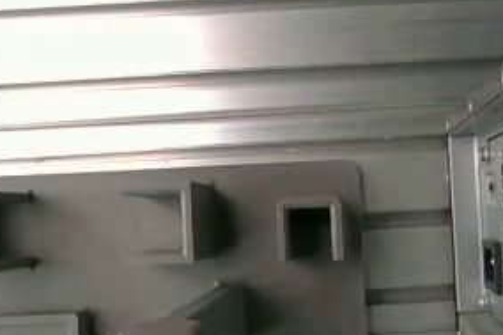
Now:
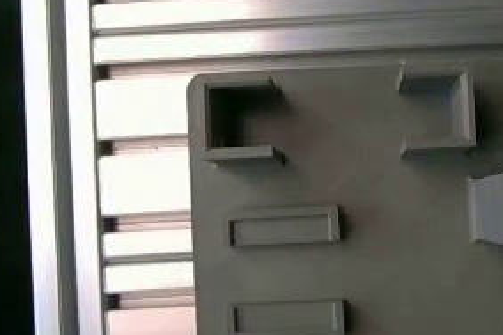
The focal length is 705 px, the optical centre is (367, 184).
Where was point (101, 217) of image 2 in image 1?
out of view
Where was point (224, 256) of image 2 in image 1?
out of view
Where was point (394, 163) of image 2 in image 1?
[142, 269]
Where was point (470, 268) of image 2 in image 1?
out of view
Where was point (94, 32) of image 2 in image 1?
out of view
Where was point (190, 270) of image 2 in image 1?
out of view
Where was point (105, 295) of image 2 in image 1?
out of view
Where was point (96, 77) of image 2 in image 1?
out of view
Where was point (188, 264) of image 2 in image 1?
out of view
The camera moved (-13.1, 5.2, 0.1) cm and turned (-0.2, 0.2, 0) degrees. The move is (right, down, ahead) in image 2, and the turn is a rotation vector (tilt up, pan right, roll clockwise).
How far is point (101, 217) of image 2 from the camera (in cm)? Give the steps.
Match in image 1: out of view, so can't triangulate
Depth ≈ 36.5 cm
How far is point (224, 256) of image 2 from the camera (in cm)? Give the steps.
Match in image 1: out of view, so can't triangulate
Depth ≈ 35.5 cm
